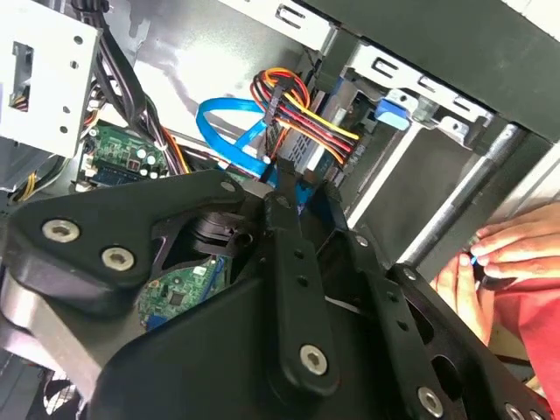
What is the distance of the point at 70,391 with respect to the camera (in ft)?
1.093

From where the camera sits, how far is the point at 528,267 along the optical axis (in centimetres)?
38.9

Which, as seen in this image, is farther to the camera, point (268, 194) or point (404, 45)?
point (404, 45)

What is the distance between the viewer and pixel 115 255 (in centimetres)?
6.9

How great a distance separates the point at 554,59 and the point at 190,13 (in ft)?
0.813

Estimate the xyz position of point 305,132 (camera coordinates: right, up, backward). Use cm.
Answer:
(1.4, 4.0, -18.2)

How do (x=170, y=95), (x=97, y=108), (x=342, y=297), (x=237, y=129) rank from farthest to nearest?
(x=237, y=129)
(x=170, y=95)
(x=97, y=108)
(x=342, y=297)

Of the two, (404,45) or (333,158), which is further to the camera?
(333,158)

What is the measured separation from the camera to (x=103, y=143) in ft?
1.017

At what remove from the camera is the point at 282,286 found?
78 mm

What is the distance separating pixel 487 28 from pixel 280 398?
162mm

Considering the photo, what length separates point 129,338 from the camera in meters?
0.065

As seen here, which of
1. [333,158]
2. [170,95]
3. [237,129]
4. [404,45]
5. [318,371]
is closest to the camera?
[318,371]

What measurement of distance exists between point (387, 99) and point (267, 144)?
129 millimetres

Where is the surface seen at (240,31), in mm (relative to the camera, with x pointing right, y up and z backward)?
(-32, 149, -289)

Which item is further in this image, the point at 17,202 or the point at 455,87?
the point at 17,202

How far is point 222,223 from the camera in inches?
4.33

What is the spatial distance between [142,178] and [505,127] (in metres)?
0.284

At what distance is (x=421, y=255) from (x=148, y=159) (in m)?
0.241

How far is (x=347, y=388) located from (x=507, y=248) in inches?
16.45

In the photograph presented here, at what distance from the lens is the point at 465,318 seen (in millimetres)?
454

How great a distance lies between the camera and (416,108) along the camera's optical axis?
0.176 m

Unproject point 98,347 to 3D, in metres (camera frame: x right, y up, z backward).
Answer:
(-0.032, -0.025, -0.061)
